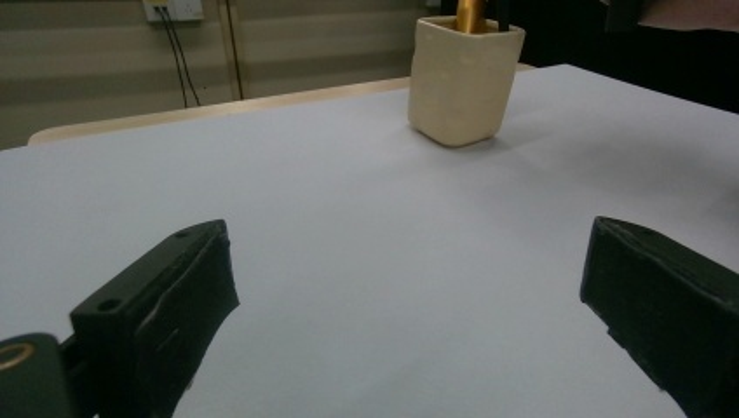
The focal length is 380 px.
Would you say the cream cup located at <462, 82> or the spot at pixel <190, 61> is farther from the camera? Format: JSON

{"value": "spot at pixel <190, 61>"}

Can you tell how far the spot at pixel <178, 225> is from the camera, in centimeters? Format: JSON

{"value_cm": 26.5}

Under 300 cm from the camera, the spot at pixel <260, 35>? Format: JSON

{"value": true}

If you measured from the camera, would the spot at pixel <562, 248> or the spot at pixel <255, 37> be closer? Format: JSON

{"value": "spot at pixel <562, 248>"}

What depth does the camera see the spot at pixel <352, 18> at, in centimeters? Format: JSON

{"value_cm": 156.7}

